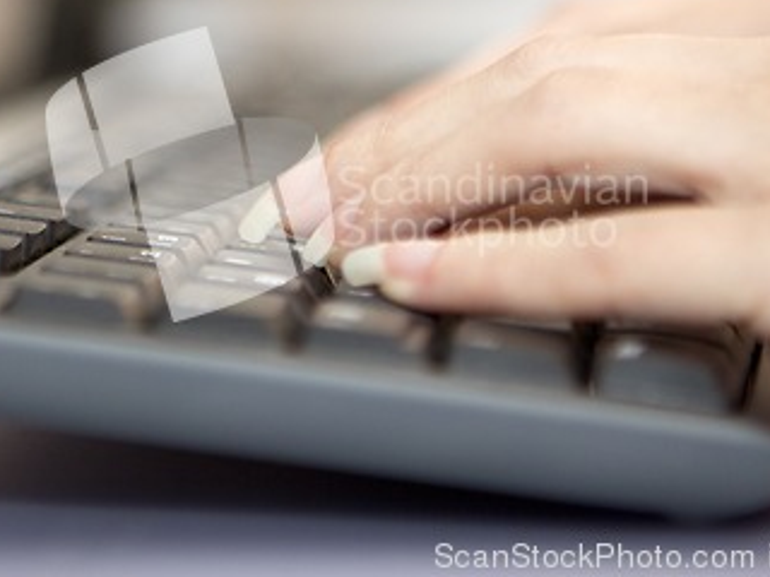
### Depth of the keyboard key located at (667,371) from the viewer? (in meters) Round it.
Estimated at 0.30 meters.

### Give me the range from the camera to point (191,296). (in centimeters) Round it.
Roughly 31 centimeters.

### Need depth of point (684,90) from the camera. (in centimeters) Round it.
It's about 33 centimeters away.

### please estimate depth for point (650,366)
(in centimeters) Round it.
Point (650,366) sits about 30 centimeters away.

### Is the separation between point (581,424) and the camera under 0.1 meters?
no

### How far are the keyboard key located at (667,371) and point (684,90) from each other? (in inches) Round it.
Around 2 inches, point to point.

